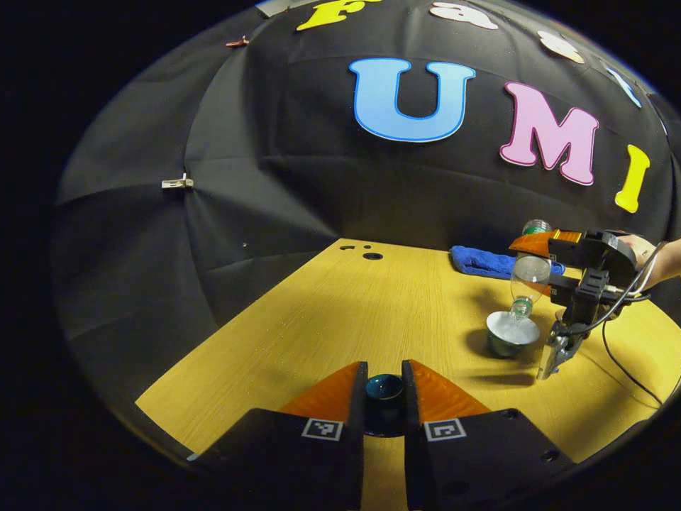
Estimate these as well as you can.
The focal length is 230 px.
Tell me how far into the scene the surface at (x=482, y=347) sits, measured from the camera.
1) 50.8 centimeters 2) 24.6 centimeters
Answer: 2)
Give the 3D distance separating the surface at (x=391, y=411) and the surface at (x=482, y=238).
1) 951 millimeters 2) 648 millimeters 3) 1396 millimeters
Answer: 2)
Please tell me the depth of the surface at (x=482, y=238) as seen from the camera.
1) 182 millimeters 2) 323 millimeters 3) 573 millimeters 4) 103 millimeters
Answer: 3)
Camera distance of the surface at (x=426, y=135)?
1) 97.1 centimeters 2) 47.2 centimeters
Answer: 2)
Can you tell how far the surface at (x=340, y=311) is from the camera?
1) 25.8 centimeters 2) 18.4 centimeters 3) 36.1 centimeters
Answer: 3)
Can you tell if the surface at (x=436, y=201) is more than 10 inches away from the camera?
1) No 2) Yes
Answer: 2)
